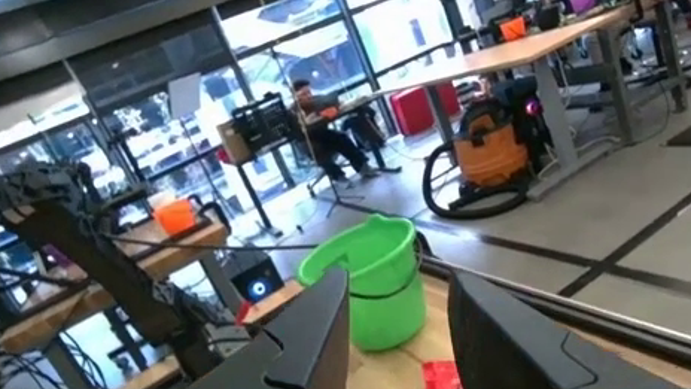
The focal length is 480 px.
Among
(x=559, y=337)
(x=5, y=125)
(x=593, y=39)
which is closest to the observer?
(x=559, y=337)

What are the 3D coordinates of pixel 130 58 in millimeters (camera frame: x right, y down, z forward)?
(-1978, -1245, 4588)

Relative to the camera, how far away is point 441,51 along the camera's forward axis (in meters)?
5.276

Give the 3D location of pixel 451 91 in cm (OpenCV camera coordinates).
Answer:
(96.4, -92.5, 438.0)

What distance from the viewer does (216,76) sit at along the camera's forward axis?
4.817 m

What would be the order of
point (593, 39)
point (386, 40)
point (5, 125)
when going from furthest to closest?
point (386, 40) > point (5, 125) > point (593, 39)

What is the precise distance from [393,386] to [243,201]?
4.452 m

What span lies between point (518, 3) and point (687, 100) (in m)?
1.511

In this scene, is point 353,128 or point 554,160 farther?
point 353,128

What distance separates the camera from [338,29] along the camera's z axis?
507.2 centimetres

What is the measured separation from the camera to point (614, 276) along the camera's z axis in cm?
202.3

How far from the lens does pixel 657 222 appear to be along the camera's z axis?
224.5 cm

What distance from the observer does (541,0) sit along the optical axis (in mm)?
3782

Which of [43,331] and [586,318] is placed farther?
[43,331]

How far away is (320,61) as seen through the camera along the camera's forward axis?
5.065m

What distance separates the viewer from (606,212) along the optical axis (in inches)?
100.46

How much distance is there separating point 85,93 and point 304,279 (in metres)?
4.592

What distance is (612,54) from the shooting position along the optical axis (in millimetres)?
3258

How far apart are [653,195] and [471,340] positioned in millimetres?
2897

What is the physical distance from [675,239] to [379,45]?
144.40 inches

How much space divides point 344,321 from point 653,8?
4230 millimetres

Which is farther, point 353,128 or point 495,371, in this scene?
point 353,128

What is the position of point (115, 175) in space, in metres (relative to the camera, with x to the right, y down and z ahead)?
(-2.137, -0.177, 4.602)
